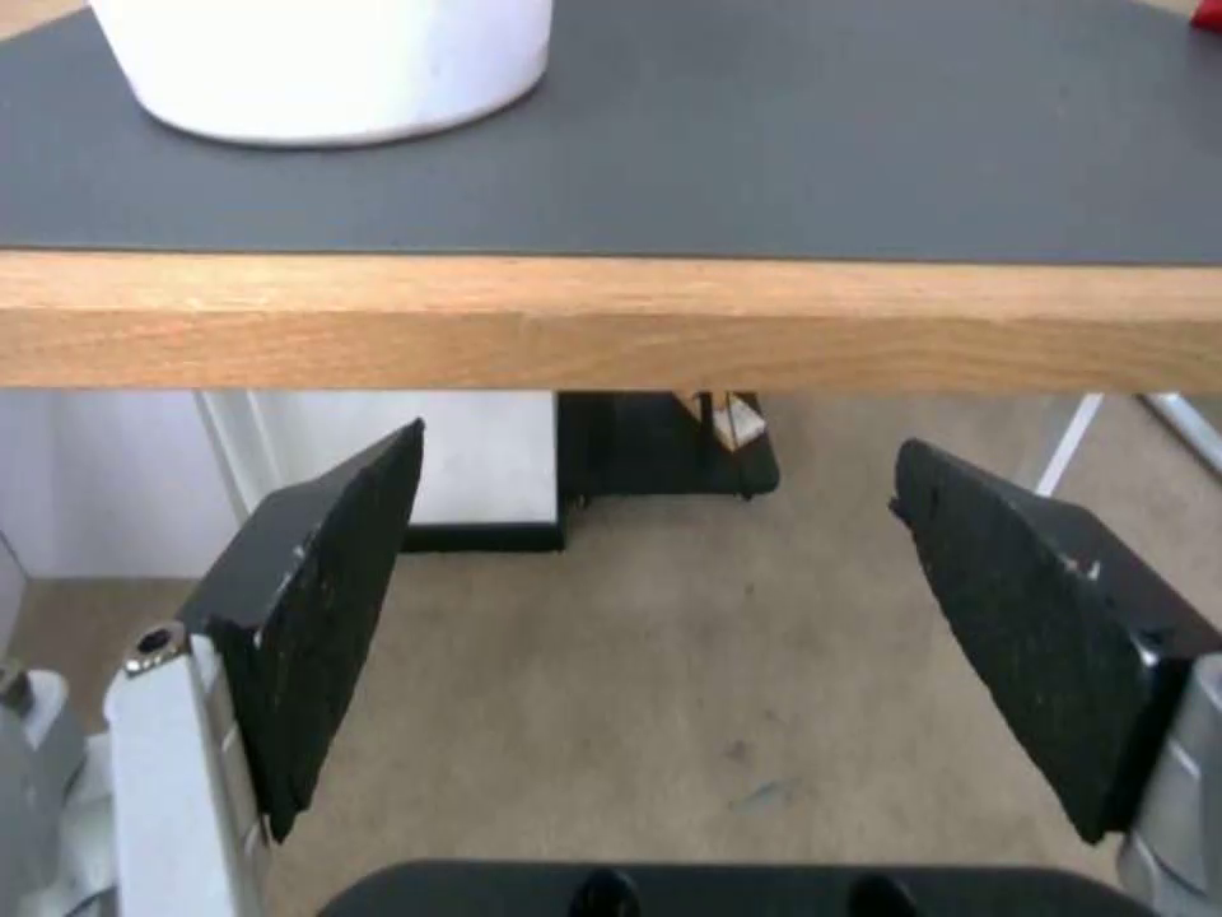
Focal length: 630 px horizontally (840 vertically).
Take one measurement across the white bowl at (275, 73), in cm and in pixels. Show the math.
Physical size ≈ 16.5 cm
Edges: (124, 73), (542, 73)
Apparent size = 542 − 124 = 418 px
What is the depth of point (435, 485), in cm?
114.5
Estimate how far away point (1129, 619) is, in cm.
7.7
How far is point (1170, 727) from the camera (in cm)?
7.5
